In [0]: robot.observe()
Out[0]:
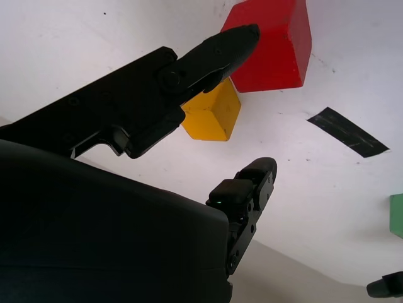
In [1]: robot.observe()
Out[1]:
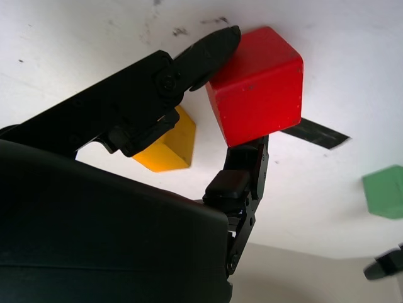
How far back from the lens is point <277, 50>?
about 12.5 cm
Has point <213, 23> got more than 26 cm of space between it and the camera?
no
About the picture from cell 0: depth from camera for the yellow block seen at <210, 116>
about 22.8 cm
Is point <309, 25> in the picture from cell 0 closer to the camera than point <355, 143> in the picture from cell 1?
yes
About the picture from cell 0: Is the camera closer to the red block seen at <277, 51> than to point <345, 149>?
yes
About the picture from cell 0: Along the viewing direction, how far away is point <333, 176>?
about 32.8 cm
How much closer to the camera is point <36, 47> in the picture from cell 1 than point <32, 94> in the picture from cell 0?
24.4 cm
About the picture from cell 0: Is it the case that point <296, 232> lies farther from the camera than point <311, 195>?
yes
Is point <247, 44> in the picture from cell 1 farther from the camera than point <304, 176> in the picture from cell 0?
no
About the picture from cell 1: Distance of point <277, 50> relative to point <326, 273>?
about 98.3 cm
